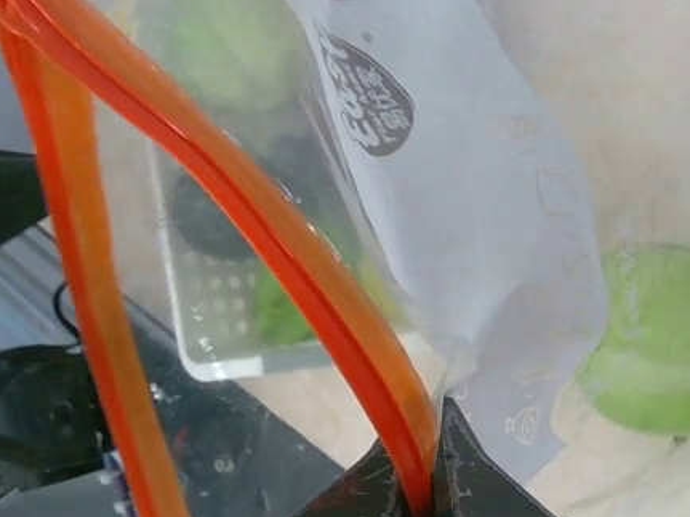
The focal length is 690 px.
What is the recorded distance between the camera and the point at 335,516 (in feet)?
0.269

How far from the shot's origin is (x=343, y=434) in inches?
18.06

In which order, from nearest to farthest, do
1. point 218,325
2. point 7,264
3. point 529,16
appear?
1. point 529,16
2. point 218,325
3. point 7,264

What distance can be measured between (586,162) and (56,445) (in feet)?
1.167

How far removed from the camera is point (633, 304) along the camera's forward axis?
13.38 inches

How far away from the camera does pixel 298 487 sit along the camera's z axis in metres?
0.478

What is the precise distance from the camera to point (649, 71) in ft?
1.101

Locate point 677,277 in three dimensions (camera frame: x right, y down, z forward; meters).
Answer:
(0.166, 0.009, 0.326)

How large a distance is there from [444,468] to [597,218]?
0.285 meters

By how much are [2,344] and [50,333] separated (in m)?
0.081

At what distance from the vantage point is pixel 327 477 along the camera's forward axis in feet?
1.526

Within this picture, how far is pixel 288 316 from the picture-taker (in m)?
0.427

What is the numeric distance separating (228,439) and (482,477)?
1.460 feet

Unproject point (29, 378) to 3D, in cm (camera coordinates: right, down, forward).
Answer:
(-19.0, 7.4, 44.9)

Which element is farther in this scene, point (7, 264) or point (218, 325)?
point (7, 264)

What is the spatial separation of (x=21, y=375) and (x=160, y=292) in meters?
0.129

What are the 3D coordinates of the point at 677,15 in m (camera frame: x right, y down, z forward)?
(0.163, -0.120, 0.327)

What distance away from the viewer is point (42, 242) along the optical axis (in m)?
0.662

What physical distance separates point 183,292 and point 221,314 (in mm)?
29

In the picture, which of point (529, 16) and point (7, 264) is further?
point (7, 264)

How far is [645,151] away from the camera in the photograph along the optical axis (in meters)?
0.336

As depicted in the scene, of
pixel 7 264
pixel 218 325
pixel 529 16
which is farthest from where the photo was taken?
pixel 7 264
